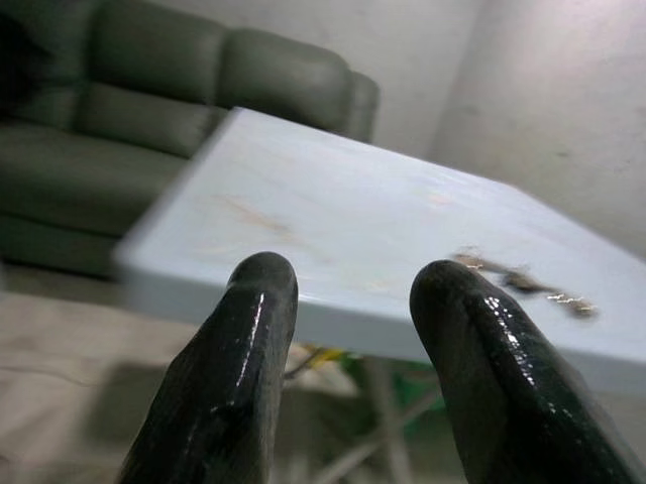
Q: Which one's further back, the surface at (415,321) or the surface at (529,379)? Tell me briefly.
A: The surface at (415,321) sits farther back.
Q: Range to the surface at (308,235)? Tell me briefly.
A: Looks like 42 centimeters.
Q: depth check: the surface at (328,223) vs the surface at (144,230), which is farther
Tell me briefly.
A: My answer is the surface at (328,223).
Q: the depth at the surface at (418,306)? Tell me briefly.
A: 10 centimeters, roughly.
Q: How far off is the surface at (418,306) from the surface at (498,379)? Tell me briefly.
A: approx 4 centimeters
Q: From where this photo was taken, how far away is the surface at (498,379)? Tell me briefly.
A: It's about 6 centimeters away.
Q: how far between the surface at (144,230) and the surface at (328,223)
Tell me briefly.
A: They're about 20 centimeters apart.
